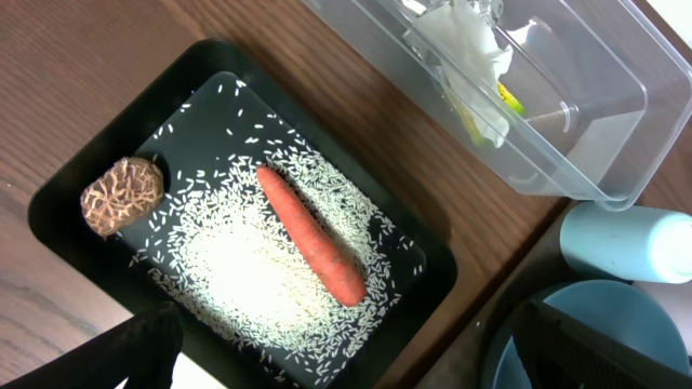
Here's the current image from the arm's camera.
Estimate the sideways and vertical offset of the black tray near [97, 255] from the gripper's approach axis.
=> left: 18.9 centimeters / down: 8.5 centimeters
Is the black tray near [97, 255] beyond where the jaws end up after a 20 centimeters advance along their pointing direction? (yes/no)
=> no
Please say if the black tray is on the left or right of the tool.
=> left
